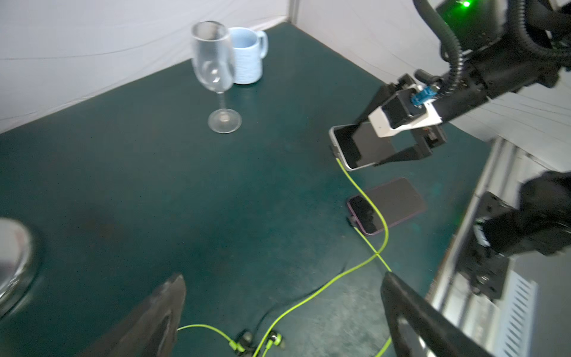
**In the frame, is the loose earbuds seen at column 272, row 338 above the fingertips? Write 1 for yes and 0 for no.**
0

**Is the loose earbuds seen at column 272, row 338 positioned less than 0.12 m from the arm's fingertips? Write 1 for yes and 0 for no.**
0

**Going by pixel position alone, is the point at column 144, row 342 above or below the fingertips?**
below

